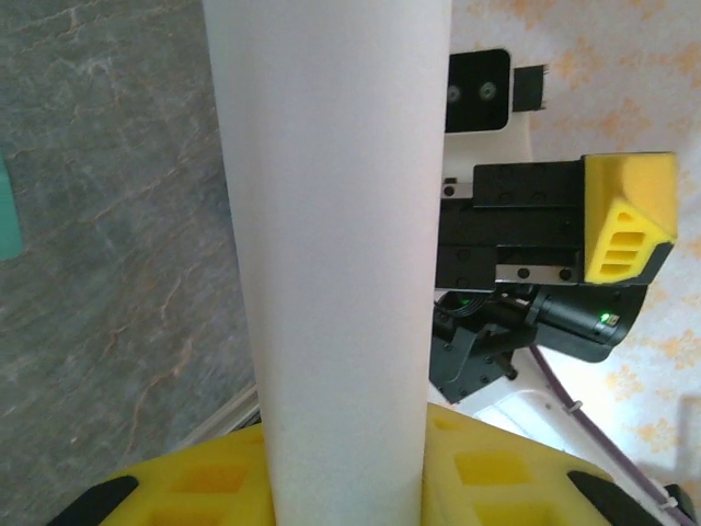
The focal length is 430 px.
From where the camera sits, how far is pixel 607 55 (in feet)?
1.611

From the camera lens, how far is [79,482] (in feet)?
1.064

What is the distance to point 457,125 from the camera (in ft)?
0.779

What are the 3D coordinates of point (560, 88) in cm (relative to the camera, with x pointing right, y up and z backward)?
(26.3, 21.5, -52.3)

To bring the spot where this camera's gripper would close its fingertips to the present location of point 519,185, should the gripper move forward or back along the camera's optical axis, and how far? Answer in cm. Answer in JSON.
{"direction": "forward", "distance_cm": 12.6}

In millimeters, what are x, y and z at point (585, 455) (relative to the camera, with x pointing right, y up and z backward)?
(181, -144, -321)

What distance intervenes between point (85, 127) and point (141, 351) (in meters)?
0.179

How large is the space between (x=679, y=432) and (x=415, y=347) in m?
0.718

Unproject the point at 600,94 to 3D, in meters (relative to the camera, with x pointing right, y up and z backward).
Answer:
(0.302, 0.200, -0.505)

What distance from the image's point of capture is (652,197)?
0.144 metres

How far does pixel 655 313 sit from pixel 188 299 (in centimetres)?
57.0

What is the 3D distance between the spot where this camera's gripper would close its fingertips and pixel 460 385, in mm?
252

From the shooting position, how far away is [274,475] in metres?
0.064

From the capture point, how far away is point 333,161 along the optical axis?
47mm

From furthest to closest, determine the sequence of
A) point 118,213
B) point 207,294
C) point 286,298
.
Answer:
point 207,294
point 118,213
point 286,298

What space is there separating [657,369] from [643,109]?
338mm

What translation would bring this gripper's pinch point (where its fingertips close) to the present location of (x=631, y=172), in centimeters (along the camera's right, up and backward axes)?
(9.3, 6.5, -4.7)

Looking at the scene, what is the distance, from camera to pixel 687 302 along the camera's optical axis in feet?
1.745

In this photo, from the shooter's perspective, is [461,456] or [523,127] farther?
[523,127]

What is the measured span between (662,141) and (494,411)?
390 mm

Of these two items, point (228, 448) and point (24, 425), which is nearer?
point (228, 448)

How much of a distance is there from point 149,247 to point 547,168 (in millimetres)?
294

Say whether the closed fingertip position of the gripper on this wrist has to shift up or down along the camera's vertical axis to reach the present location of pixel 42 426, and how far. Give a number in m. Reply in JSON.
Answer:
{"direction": "down", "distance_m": 0.077}

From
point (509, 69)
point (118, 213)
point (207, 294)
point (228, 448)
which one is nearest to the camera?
point (228, 448)

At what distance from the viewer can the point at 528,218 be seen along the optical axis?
0.721 ft

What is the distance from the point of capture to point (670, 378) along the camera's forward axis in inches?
22.30

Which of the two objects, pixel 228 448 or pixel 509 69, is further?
pixel 509 69
